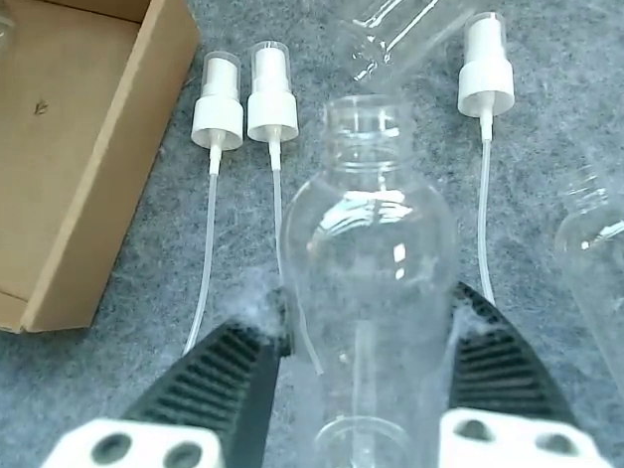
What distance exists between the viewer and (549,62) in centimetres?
20.6

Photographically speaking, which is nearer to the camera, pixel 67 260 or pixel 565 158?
pixel 67 260

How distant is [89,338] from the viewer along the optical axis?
20.3cm

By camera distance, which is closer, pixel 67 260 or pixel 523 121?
pixel 67 260

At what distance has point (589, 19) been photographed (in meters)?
0.208

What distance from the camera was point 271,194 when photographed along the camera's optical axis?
0.208 m

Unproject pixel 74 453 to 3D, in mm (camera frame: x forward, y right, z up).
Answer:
(73, -39, -36)

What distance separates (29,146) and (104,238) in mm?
76

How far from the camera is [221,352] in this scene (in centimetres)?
10.6

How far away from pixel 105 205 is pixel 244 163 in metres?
0.063

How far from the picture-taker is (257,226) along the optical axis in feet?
0.674

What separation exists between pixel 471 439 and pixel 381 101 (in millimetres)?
167

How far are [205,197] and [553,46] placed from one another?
17.6 cm

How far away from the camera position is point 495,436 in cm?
7.4

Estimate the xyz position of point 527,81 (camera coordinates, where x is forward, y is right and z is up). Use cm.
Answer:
(20.6, 9.8, 7.0)

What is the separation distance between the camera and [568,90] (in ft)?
0.666
